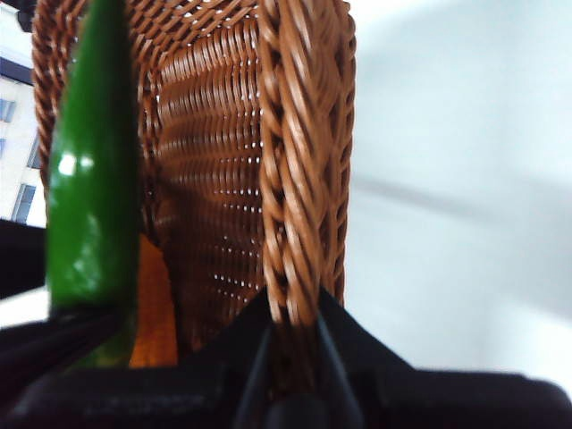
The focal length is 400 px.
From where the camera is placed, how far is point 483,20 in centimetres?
27.0

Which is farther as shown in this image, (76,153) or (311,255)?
(76,153)

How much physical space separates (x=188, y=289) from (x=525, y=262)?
18.9 cm

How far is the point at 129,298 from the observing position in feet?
0.516

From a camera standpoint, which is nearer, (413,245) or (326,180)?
(326,180)

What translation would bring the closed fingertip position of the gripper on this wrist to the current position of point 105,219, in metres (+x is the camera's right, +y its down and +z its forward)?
(-0.068, -0.027, 0.023)

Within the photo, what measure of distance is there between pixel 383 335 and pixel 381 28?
0.778ft

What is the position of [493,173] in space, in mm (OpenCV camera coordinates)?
(123, -24, 248)

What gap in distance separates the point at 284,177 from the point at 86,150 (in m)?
0.081

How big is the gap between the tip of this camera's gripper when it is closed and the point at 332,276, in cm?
1.7

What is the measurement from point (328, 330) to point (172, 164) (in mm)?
163

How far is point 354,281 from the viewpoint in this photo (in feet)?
0.981

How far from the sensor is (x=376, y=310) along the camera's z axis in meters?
0.283

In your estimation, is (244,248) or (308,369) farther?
(244,248)

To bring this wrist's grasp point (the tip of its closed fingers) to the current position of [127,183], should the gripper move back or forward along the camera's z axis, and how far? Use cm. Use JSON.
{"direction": "forward", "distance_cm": 2.7}

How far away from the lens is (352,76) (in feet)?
0.423

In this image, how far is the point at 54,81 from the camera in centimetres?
22.0

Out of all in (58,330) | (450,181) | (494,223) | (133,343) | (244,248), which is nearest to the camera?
(58,330)

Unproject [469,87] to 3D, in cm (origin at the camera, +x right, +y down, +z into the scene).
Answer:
(11.7, -8.4, 26.8)

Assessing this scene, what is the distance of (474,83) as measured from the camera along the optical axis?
0.266m

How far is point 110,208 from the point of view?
146 millimetres

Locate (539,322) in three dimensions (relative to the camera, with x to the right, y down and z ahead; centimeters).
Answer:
(13.3, 5.9, 21.9)

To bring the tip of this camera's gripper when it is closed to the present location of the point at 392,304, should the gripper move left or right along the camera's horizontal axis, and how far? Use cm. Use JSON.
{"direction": "right", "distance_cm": 6.7}

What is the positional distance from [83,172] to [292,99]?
8.5cm

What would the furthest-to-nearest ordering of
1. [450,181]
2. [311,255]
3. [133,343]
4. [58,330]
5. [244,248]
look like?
[450,181]
[244,248]
[133,343]
[58,330]
[311,255]

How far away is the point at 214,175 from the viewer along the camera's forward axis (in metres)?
0.204

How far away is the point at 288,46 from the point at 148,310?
0.522 ft
